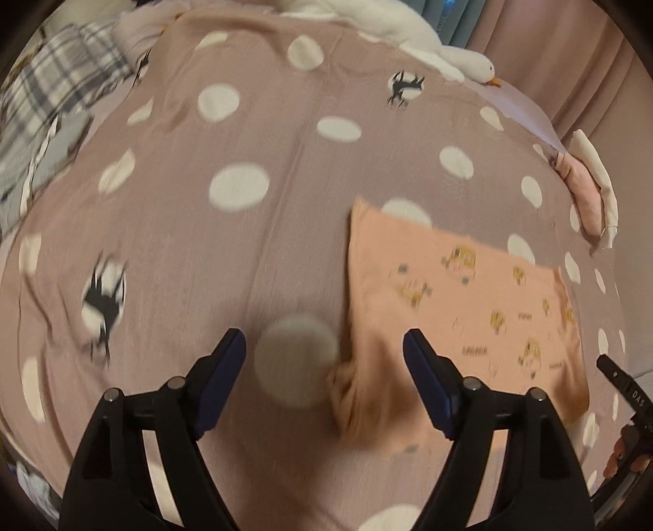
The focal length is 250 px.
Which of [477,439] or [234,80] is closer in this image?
[477,439]

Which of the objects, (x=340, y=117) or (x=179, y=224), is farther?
(x=340, y=117)

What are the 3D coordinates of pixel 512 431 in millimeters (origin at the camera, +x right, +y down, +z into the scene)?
(68, 60, 57)

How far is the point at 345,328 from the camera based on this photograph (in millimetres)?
202

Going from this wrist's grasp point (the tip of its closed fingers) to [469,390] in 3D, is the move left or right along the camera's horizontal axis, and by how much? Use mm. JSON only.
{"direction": "right", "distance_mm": 50}

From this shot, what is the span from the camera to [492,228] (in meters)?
0.305

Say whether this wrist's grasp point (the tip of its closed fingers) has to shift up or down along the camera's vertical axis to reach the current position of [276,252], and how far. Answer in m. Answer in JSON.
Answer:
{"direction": "up", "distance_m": 0.048}

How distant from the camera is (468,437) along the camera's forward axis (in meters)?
0.050

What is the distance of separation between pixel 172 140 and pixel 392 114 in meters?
0.357

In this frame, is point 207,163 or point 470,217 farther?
point 470,217

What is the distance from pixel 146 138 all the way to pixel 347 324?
378mm

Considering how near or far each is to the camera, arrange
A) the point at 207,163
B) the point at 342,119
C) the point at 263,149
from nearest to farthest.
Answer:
the point at 207,163, the point at 263,149, the point at 342,119

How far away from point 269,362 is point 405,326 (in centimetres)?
11.9

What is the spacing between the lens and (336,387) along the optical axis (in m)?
0.175

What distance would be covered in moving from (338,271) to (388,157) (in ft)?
0.672

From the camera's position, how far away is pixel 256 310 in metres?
0.196

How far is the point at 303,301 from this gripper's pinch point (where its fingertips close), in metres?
0.079

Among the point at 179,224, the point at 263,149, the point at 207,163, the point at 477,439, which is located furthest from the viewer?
the point at 263,149

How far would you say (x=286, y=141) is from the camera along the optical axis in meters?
0.304

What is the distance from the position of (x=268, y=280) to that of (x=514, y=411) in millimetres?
196

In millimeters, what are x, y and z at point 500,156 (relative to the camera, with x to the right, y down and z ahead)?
(338, -217, 369)

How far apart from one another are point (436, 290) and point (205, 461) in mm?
258

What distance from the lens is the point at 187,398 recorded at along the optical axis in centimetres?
6.7

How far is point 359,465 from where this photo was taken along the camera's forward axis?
0.476 feet

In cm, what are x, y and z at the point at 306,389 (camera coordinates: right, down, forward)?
(-1.6, 9.2, 17.3)

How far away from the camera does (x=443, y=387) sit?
0.247 ft

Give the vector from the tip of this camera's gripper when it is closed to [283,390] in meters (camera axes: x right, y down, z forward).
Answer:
(-0.033, 0.057, 0.039)
